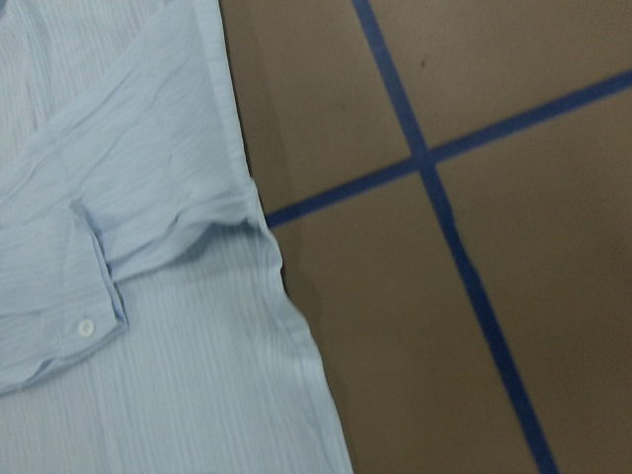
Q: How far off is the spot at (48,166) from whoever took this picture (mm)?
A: ~349 millimeters
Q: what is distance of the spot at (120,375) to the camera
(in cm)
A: ~31.4 centimeters
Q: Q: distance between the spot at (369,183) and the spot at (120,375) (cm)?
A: ~21.4 centimeters
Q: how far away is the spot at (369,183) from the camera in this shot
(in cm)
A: ~28.0 centimeters
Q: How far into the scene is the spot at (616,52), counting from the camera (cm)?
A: ~24.9 centimeters
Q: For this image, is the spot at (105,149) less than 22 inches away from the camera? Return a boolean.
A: true
